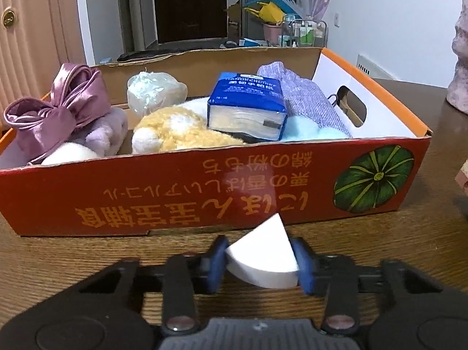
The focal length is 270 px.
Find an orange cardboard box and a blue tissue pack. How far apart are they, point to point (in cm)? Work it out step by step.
Orange cardboard box: pixel (229, 187), depth: about 15.4 cm
Blue tissue pack: pixel (247, 108), depth: about 17.7 cm
Gap in the image plane: about 5.2 cm
Depth gap = 17.7 - 15.4 = 2.3 cm
Total distance = sqrt(gap in the image plane^2 + depth gap^2) = sqrt(5.2^2 + 2.3^2) = 5.7 cm
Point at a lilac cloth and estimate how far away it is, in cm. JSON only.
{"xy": [304, 97], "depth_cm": 25.5}
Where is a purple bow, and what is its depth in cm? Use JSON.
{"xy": [79, 98], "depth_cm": 18.5}
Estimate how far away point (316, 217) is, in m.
0.185
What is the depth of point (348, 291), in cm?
7.5
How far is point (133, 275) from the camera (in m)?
0.080
